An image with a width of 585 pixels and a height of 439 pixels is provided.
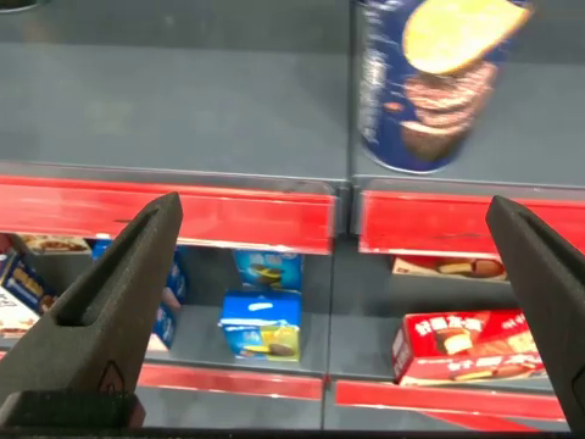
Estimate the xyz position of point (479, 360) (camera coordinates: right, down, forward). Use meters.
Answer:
(0.223, 0.167, 0.462)

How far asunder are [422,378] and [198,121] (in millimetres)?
421

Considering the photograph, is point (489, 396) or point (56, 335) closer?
point (56, 335)

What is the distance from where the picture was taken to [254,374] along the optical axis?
0.55 metres

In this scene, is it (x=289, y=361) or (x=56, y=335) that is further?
(x=289, y=361)

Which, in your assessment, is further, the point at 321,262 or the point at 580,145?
the point at 321,262

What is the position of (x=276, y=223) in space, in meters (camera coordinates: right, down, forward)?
(-0.010, 0.003, 0.248)

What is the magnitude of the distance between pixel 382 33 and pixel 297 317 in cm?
35.8

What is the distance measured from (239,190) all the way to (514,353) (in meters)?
0.40

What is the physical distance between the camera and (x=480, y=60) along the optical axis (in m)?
0.18

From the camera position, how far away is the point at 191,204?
0.811 ft

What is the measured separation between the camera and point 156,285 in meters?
0.10

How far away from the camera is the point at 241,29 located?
0.34m

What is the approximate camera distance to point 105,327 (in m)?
0.08

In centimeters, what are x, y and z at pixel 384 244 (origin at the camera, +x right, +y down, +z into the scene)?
(5.9, 1.6, 25.0)

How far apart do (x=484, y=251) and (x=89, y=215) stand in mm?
253

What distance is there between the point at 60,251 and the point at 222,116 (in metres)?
0.40

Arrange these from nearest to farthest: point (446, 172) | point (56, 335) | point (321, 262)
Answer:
point (56, 335)
point (446, 172)
point (321, 262)

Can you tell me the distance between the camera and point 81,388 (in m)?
0.07

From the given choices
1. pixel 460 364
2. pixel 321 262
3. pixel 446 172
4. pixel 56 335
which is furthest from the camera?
pixel 321 262

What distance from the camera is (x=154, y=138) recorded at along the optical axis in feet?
0.88

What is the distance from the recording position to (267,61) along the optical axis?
0.31 meters

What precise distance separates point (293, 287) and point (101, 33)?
14.75 inches
